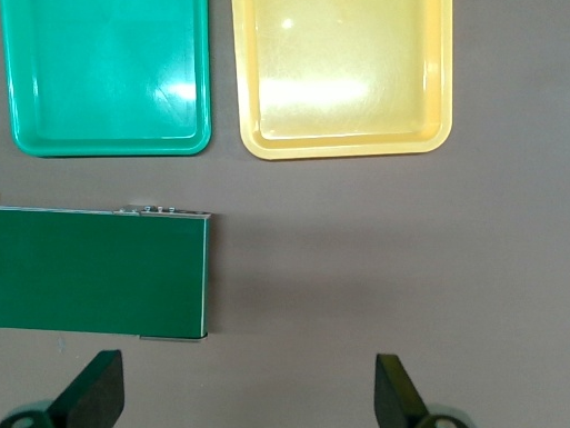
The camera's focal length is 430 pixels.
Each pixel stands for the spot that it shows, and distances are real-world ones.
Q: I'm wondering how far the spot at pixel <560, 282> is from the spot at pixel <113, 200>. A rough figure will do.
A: 62 cm
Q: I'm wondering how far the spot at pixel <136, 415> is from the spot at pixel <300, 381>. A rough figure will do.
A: 24 cm
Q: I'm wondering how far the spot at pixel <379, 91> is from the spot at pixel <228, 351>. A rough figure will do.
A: 41 cm
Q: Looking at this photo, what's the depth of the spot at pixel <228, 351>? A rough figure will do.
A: 60 cm
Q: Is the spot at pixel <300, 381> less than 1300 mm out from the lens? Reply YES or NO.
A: YES
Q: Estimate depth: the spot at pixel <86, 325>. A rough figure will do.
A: 52 cm
